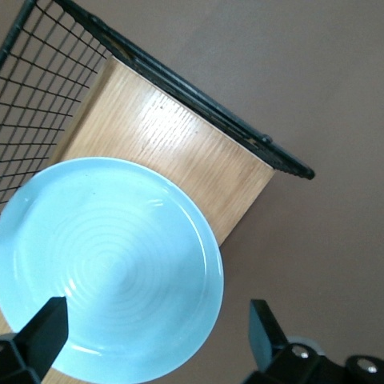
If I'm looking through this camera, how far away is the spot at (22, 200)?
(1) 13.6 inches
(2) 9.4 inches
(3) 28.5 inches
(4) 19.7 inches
2
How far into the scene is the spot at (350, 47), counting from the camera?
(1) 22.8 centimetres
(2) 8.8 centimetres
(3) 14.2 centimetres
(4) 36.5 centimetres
4
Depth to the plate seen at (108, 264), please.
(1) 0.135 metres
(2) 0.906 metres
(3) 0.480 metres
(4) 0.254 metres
4
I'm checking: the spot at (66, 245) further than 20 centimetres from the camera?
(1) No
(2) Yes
2
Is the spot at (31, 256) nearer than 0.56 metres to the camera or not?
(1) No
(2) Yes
2
